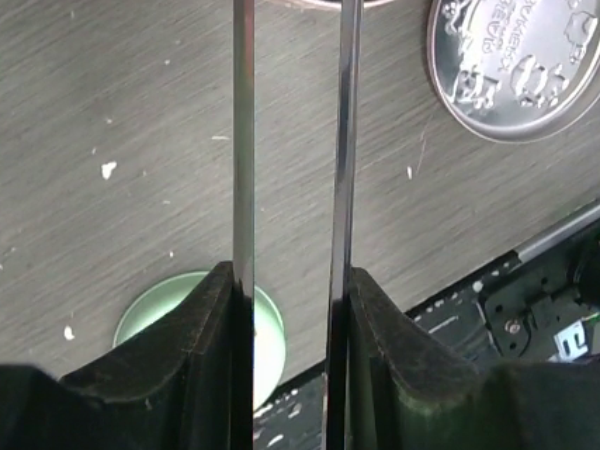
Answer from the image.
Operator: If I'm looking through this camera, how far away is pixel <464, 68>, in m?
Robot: 0.34 m.
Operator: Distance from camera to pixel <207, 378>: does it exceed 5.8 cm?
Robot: Yes.
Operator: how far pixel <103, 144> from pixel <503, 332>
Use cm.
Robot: 32 cm.
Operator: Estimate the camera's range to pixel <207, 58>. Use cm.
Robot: 30 cm.
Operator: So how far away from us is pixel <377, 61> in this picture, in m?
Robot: 0.32 m.
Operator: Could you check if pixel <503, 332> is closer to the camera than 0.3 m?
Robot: No.
